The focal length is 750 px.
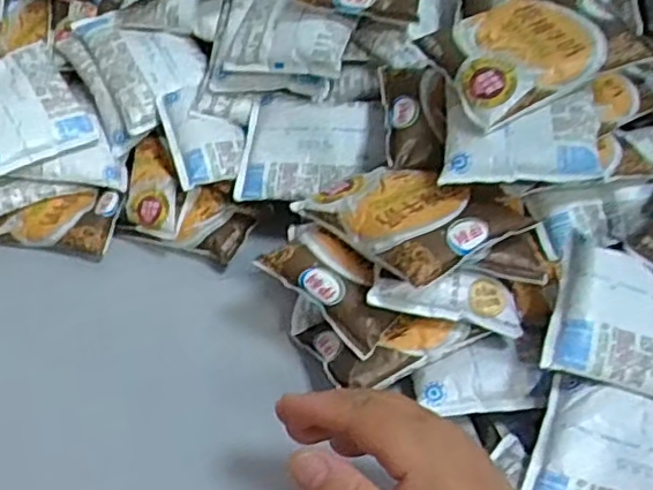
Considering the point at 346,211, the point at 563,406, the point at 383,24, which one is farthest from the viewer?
the point at 383,24

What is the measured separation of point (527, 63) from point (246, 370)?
0.277 m

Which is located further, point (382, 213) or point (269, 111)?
point (269, 111)

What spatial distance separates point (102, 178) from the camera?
62.3 cm

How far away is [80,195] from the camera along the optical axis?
2.091 feet

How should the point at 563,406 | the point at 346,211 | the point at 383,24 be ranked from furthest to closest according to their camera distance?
the point at 383,24 → the point at 346,211 → the point at 563,406

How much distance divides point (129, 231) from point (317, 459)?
1.116 feet

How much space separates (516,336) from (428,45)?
20.4 cm

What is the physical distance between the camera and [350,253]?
0.487 m

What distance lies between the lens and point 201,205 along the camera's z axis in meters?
0.608

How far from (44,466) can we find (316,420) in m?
0.207

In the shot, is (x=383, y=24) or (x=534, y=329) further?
(x=383, y=24)

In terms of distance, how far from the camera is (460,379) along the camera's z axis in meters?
0.461

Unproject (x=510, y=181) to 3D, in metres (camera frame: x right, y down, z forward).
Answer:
(0.111, -0.038, 0.452)

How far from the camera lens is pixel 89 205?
0.620m

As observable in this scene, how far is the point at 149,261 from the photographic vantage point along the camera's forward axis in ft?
1.979

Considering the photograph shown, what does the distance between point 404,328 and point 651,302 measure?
0.146 meters

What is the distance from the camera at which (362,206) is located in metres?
0.473

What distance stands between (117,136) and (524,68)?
342 millimetres

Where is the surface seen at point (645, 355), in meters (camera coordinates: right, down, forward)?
(0.182, 0.063, 0.432)

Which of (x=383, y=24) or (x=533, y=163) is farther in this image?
(x=383, y=24)

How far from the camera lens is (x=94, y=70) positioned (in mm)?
635

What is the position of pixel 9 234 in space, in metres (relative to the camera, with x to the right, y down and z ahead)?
(-0.262, -0.009, 0.610)
